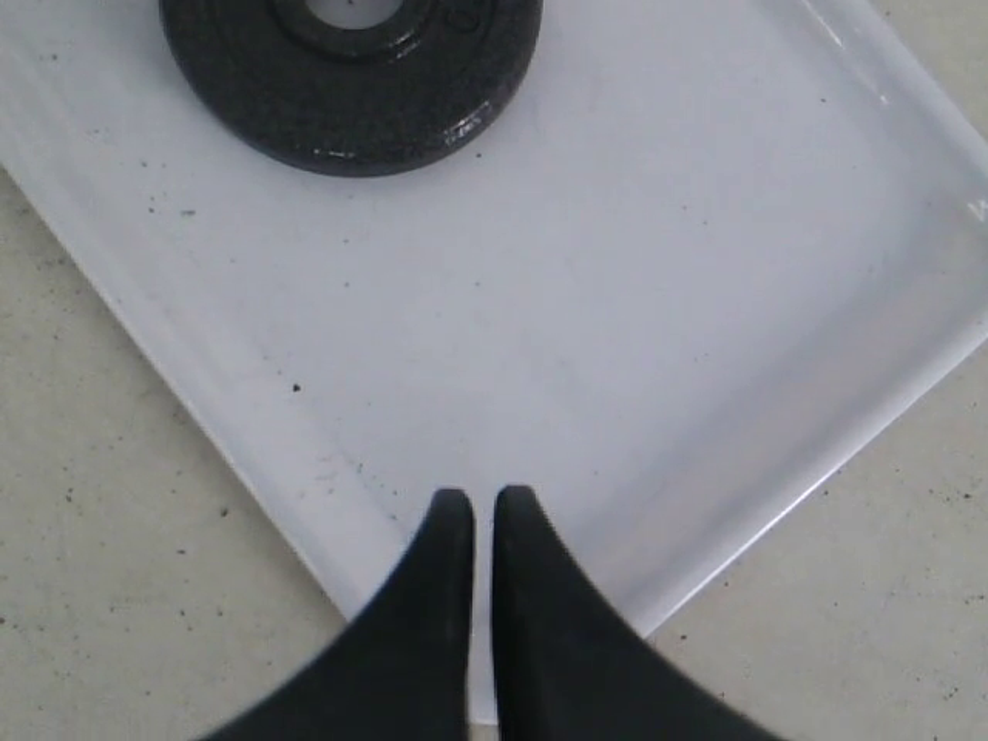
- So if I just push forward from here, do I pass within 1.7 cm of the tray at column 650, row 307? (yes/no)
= No.
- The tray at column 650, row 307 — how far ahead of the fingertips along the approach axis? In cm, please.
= 8.2
